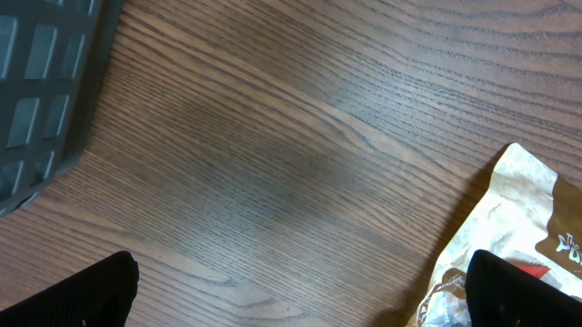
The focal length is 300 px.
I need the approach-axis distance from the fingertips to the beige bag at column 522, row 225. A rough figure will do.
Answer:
Estimated 8 cm.
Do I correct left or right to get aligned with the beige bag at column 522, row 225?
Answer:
Right.
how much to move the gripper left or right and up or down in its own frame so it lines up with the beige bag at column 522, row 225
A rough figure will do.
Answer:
It's 15 cm to the right and 5 cm down in the gripper's frame.
